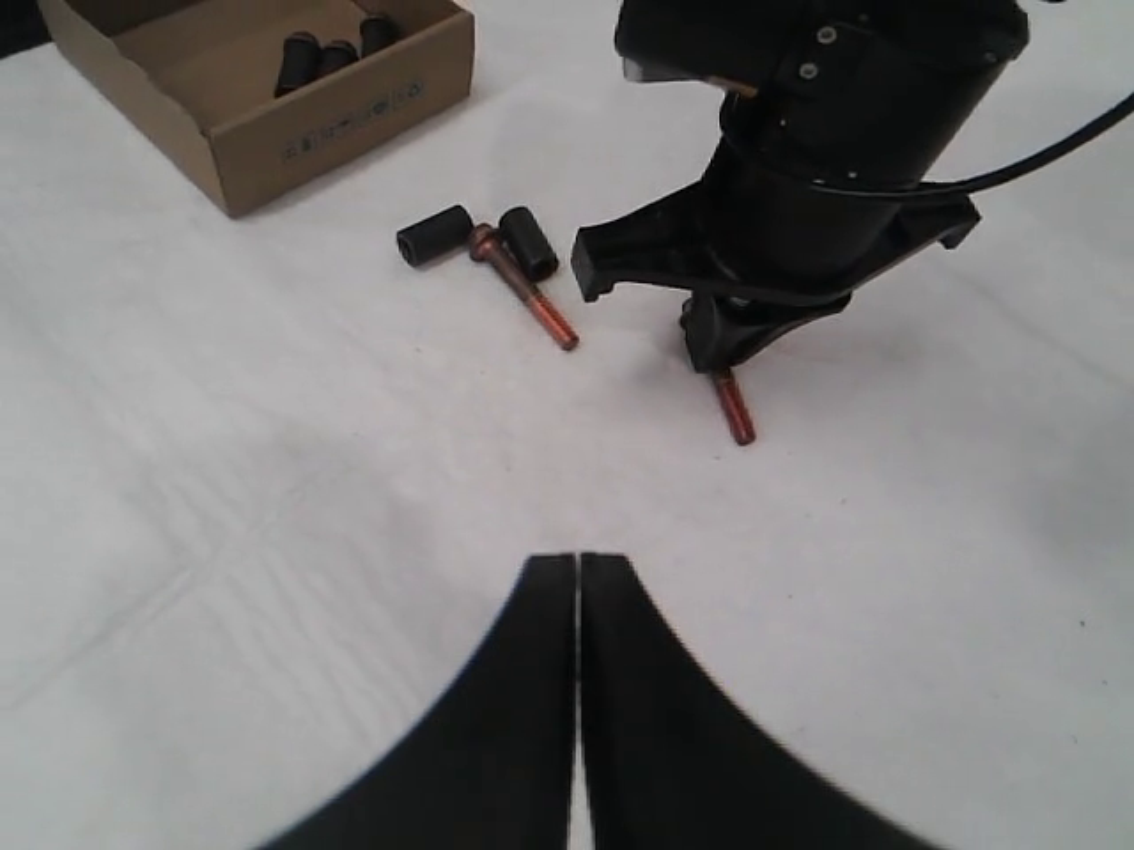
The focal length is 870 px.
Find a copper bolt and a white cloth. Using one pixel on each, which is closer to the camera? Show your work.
Copper bolt: at (486, 248), depth ~ 40.6 cm
White cloth: at (293, 452), depth ~ 35.5 cm
Depths: 35.5 < 40.6
Closer to the camera: white cloth
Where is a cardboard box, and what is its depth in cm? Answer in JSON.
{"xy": [186, 66], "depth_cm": 45.1}
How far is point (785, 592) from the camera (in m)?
0.352
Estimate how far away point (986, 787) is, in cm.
32.4
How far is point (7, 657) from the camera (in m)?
0.312
